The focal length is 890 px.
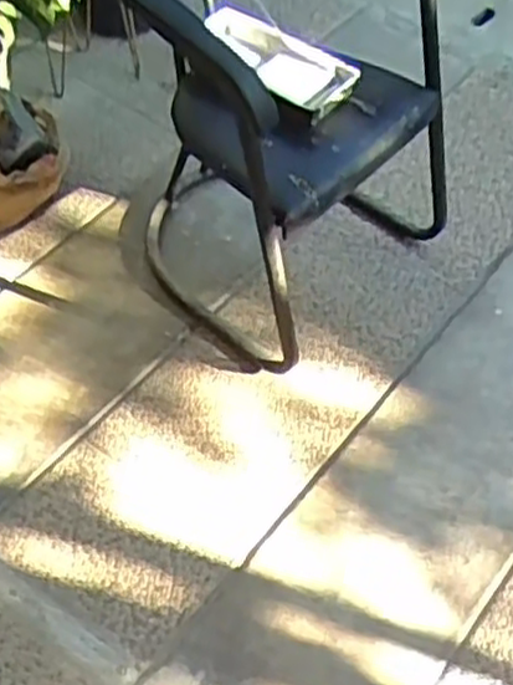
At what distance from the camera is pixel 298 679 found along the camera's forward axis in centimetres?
150.1

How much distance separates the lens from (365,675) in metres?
1.506

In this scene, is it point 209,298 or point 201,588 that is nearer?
point 201,588

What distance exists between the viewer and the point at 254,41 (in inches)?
71.76

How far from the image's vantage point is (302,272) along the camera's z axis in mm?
2094

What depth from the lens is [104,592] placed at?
159.3 cm

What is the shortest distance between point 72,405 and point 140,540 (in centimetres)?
33.4

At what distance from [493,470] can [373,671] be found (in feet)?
1.641

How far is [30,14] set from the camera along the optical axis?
79.04 inches

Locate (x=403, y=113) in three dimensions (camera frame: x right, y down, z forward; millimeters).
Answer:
(274, -425, 1695)

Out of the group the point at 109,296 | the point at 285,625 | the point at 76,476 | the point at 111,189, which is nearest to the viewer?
the point at 285,625

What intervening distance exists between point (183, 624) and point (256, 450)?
38.6cm

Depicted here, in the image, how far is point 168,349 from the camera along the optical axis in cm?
197.3

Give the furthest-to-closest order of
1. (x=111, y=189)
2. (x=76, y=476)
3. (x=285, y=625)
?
(x=111, y=189) > (x=76, y=476) > (x=285, y=625)

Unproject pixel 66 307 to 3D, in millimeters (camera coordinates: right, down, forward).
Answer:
(-420, -75, 1983)

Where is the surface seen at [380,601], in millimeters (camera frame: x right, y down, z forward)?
(227, 472, 1590)

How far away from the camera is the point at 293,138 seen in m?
1.663

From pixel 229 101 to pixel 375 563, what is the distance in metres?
0.858

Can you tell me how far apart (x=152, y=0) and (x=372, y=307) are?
900 mm

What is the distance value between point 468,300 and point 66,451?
0.980 meters

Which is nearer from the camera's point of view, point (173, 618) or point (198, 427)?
point (173, 618)

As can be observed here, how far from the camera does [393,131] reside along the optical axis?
1709mm
